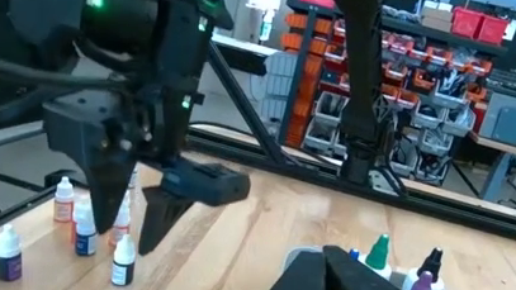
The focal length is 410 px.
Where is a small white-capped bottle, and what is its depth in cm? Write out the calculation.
Location: (65, 193)
Edges: (63, 222), (65, 178)
Apparent size = sqrt((65 - 63)^2 + (222 - 178)^2) = 44 px
Actual size ≈ 4.8 cm
Distance from the camera = focal length * actual size / apparent size = 410 * 4.8 / 44 = 44.7 cm
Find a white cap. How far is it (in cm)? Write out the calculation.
Location: (8, 241)
Edges: (8, 224), (8, 257)
Apparent size = 257 - 224 = 33 px
Actual size ≈ 2.7 cm
Distance from the camera = focal length * actual size / apparent size = 410 * 2.7 / 33 = 33.5 cm
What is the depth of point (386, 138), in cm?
68.6
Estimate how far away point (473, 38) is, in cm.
198.3
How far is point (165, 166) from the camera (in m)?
0.314
